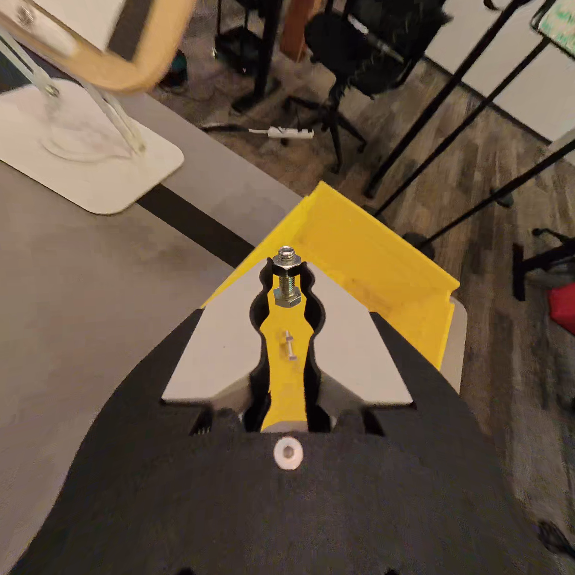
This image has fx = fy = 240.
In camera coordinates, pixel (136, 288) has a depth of 282mm.
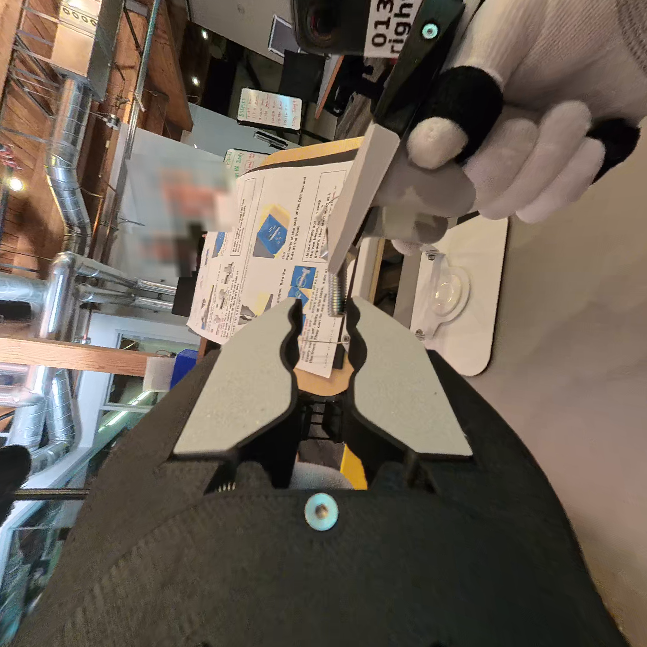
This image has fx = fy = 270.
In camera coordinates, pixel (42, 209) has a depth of 3037mm.
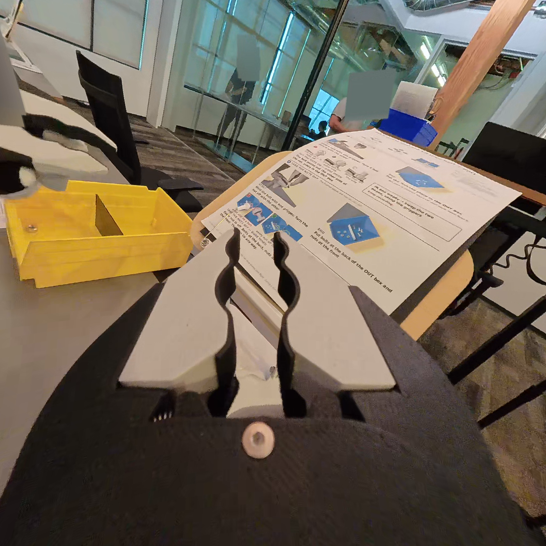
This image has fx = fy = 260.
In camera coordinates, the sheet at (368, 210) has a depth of 363mm.
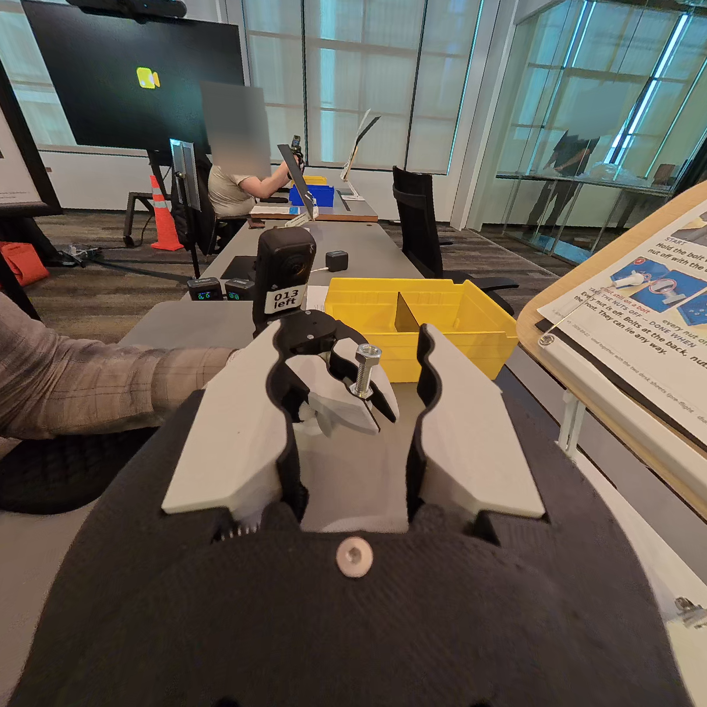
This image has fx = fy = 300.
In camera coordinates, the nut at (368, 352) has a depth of 205mm.
